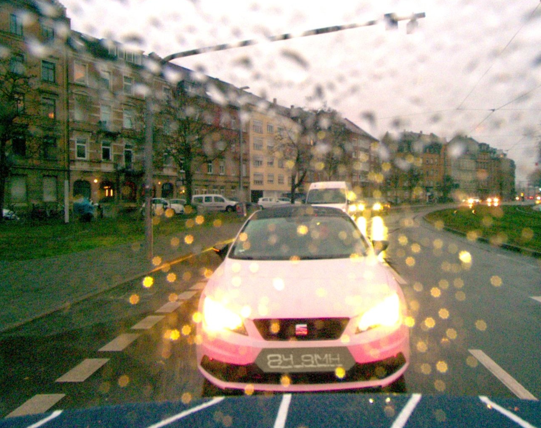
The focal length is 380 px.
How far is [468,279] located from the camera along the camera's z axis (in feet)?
23.8

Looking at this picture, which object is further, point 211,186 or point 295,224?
point 211,186

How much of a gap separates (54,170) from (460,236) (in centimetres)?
3493

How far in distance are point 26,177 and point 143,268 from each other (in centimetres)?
3103

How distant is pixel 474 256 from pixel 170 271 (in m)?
7.92

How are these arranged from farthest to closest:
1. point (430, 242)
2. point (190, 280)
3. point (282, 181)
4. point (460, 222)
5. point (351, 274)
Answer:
point (282, 181)
point (460, 222)
point (430, 242)
point (190, 280)
point (351, 274)

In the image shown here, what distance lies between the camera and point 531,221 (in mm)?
19682

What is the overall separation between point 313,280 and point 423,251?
8.74 m

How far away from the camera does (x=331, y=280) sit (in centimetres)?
346

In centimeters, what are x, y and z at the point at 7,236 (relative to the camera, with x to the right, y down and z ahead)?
(-1070, 91, 1631)

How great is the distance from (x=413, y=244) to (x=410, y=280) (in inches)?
232

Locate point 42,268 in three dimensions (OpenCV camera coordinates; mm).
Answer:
(-5302, 1274, 9302)

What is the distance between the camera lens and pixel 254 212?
112 ft

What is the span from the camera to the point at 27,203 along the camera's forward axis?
34437 millimetres

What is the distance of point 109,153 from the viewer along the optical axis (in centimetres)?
4609

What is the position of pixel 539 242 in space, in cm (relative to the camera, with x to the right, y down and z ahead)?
(854, 90, 1174)

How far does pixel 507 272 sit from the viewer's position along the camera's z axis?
308 inches

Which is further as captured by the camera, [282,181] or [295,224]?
[282,181]

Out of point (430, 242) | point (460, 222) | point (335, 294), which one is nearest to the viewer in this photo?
point (335, 294)

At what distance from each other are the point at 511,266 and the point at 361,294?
22.8ft

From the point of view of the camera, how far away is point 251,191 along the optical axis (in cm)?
5866

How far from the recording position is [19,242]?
14.6 meters

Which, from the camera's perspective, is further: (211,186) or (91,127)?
(211,186)
